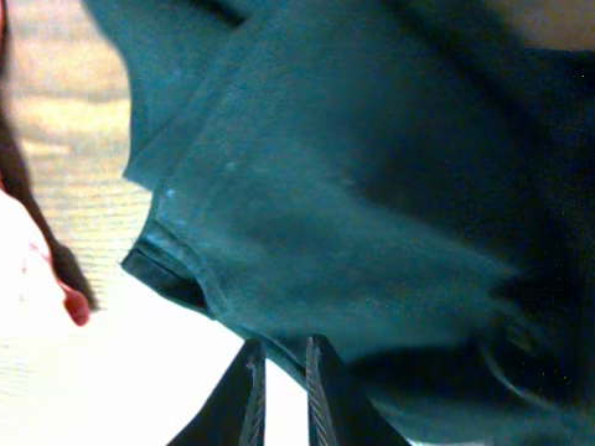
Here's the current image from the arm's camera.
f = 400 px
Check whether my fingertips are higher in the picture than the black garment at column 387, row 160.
no
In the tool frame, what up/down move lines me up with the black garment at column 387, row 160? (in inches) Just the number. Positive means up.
1.3
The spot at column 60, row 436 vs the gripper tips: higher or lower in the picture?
lower
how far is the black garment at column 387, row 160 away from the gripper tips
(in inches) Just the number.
3.1
